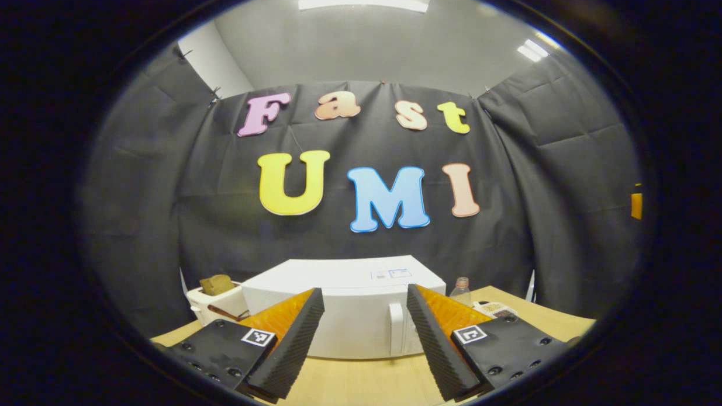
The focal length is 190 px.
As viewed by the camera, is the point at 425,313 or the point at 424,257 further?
the point at 424,257

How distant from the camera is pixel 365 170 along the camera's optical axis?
0.871 metres

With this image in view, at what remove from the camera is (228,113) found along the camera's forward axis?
33.29 inches

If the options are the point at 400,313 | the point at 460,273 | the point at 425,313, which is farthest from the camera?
the point at 460,273

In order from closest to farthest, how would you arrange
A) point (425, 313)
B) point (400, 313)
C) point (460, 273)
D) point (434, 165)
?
1. point (425, 313)
2. point (400, 313)
3. point (460, 273)
4. point (434, 165)

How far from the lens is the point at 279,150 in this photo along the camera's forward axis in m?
0.855

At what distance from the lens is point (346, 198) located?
838mm

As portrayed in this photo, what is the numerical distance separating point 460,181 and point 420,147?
30.3cm

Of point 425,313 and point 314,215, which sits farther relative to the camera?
point 314,215

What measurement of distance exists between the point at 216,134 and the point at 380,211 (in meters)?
1.095

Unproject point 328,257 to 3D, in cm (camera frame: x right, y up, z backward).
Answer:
(-14.6, -27.2, -78.0)

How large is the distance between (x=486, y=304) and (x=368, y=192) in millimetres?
760

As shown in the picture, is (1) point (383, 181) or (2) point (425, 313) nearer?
(2) point (425, 313)

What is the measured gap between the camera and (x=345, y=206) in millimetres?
831

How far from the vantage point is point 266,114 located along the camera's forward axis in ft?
2.944

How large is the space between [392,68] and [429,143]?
5.519 ft

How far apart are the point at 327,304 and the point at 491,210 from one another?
3.116 feet

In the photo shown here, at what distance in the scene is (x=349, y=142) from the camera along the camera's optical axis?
0.908 m

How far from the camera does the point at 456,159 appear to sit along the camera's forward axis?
926 mm

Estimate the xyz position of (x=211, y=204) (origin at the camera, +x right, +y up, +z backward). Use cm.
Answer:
(-74.8, -0.3, -70.7)

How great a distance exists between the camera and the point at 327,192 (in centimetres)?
83.7

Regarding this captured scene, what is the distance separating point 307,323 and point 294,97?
49.72 inches

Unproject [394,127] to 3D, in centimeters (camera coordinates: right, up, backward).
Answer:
(18.6, 47.7, -94.5)
